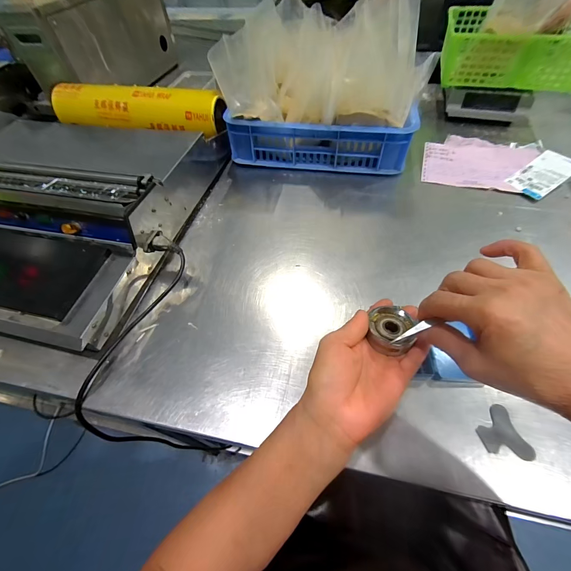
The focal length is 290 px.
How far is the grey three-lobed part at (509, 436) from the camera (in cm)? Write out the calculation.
Opposite edges: (492, 404), (531, 461)
Physical span ≈ 8.2 cm
Apparent span = √((531 − 492)² + (461 − 404)²) = 69 px
Distance = focal length × physical span / apparent span = 290 × 8.2 / 69 = 34.5 cm
